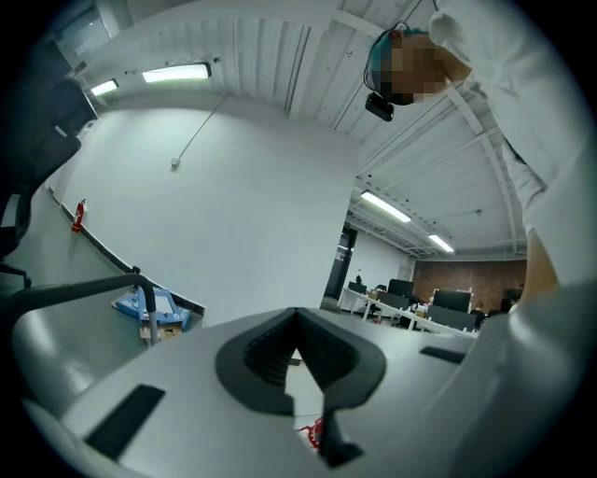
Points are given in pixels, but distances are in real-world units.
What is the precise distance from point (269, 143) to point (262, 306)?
1.652 m

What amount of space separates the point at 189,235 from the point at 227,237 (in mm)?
359

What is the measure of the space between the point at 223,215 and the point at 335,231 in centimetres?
109.1

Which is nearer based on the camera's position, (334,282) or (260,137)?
(260,137)

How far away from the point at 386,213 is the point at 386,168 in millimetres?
1579

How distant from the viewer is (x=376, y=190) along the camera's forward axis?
2447 millimetres

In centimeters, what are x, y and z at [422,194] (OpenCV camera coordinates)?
(223.3, -82.7, 202.0)

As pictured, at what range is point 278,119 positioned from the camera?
1375 mm

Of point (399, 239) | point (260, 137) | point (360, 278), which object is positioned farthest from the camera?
point (399, 239)

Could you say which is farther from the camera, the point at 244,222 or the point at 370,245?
the point at 370,245

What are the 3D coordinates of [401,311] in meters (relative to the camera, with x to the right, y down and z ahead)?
(1.821, 1.272, 2.029)

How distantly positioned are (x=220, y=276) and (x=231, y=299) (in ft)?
0.734

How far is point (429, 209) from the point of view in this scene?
227.6 centimetres

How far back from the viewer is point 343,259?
4286 millimetres

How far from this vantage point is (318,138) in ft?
4.833

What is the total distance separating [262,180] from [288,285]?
102.4 centimetres

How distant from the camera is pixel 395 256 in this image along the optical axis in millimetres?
4499

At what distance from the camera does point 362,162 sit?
1.984 m

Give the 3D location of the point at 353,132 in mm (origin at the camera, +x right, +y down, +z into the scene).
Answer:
(705, -1416, 1516)

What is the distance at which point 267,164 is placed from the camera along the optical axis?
129.9 centimetres

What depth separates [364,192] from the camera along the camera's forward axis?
206.9cm

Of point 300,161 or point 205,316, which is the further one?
point 300,161

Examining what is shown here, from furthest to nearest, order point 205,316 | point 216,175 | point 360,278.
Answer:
point 360,278, point 216,175, point 205,316
